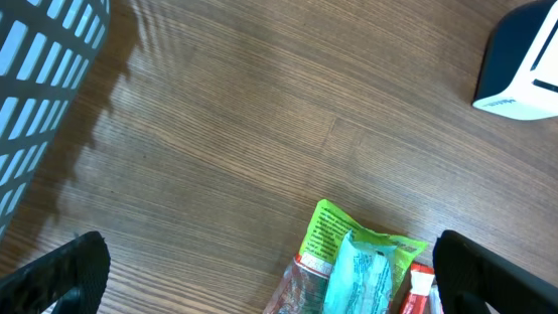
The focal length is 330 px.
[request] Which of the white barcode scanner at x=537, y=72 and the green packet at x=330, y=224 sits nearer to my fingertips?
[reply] the green packet
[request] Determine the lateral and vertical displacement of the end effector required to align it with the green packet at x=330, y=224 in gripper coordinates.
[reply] right: 5.9 cm, then down: 15.9 cm
